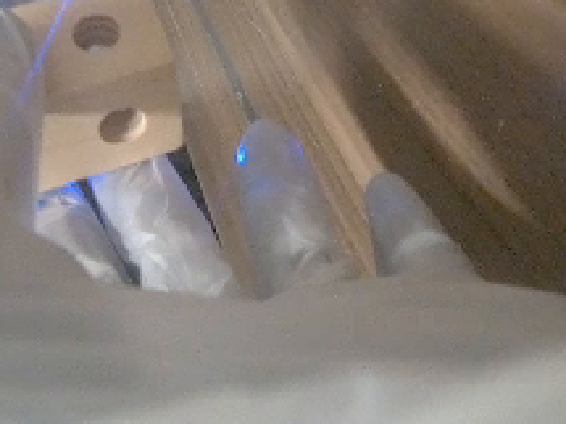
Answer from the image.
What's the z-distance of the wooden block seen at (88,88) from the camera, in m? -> 0.125
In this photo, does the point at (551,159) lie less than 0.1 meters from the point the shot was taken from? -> no
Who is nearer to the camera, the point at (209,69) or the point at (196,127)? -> point at (209,69)
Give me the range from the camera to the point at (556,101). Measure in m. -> 0.151
